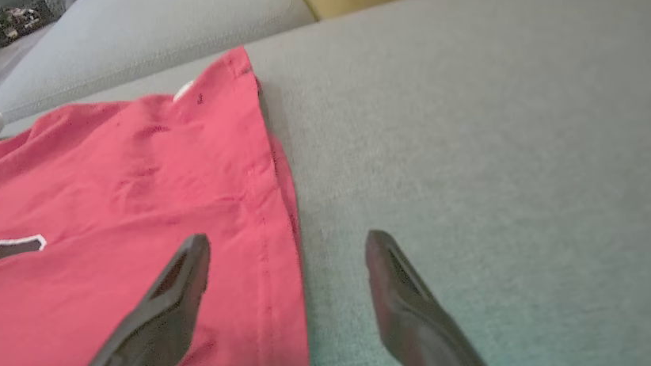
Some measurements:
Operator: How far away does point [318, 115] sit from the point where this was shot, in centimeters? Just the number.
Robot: 24.9
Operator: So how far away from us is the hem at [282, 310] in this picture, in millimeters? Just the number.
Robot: 140
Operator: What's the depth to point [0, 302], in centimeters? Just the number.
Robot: 16.9
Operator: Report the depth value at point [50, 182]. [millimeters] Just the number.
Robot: 244
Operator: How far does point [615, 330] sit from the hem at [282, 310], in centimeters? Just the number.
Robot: 11.2
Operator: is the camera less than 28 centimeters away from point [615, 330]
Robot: Yes
